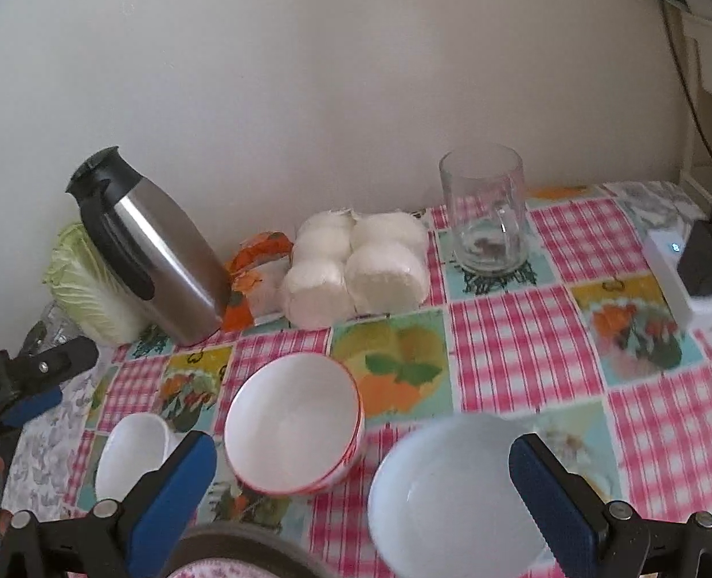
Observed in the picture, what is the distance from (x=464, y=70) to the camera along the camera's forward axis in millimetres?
362

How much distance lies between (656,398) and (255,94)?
540 millimetres

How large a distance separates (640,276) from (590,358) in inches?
5.06

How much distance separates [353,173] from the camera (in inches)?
18.68

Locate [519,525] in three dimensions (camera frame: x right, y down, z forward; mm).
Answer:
(98, 137, 157)

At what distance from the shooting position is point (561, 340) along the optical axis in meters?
0.27

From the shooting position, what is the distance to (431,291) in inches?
14.18

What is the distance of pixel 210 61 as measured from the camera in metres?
0.36

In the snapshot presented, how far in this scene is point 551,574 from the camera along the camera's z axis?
0.14 metres

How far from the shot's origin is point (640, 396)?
20.4 cm

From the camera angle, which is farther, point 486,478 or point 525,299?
point 525,299

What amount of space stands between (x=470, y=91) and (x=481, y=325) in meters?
0.30

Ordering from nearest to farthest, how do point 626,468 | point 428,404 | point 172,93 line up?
point 626,468
point 428,404
point 172,93

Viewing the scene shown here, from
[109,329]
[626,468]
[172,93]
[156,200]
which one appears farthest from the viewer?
[109,329]

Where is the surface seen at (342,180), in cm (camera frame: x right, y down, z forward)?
(-1.9, -15.5, 48.2)

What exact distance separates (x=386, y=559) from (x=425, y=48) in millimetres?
491

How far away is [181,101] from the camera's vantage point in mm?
394

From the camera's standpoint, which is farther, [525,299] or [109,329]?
[109,329]

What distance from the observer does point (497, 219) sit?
0.912ft

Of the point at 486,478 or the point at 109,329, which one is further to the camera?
the point at 109,329

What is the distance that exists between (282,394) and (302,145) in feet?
1.09

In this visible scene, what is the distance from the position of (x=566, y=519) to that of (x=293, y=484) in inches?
8.88

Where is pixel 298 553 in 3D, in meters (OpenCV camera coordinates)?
(-0.034, 0.153, 0.161)
